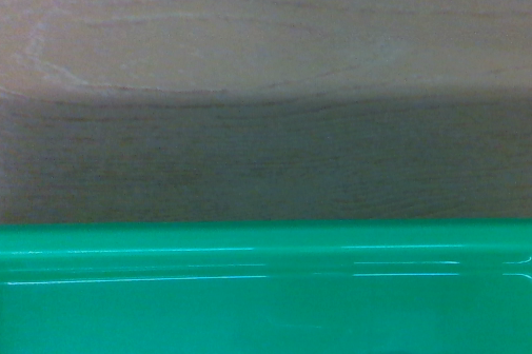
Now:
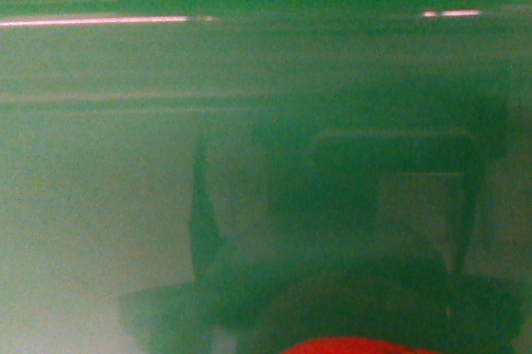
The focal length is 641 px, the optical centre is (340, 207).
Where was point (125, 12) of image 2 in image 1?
[313, 271]
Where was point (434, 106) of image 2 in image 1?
[439, 310]
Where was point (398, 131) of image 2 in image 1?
[424, 320]
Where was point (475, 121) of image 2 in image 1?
[456, 317]
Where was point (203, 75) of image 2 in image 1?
[343, 296]
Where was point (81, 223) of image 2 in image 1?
out of view
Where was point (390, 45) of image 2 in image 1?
[420, 285]
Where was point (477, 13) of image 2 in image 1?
[456, 273]
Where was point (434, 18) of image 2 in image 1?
[439, 274]
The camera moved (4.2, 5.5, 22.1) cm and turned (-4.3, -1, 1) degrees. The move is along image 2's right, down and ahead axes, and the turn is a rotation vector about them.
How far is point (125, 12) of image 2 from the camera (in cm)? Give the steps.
Same point in image 1: (313, 271)
Lens distortion: small
Without the rotation = (313, 271) rotated by (4.3, 1, -1) degrees = (325, 223)
Shift in y = 223 − 12 = 211 px
Pixels from centre = 223 − 207 = 16 px
Depth = (focal length × move down − pixels from centre × move ahead) ÷ shift = (641 × 5.5 − 16 × 22.1) ÷ 211 = (3525.5 − 353.6) ÷ 211 = 3171.9 ÷ 211 = 15.0 cm
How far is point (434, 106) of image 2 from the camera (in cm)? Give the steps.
Same point in image 1: (439, 310)
Lens distortion: small
Without the rotation = (439, 310) rotated by (4.3, 1, -1) degrees = (451, 260)
Shift in y = 260 − 106 = 154 px
Pixels from centre = 260 − 207 = 53 px
Depth = (focal length × move down − pixels from centre × move ahead) ÷ shift = (641 × 5.5 − 53 × 22.1) ÷ 154 = (3525.5 − 1171.3) ÷ 154 = 2354.2 ÷ 154 = 15.3 cm
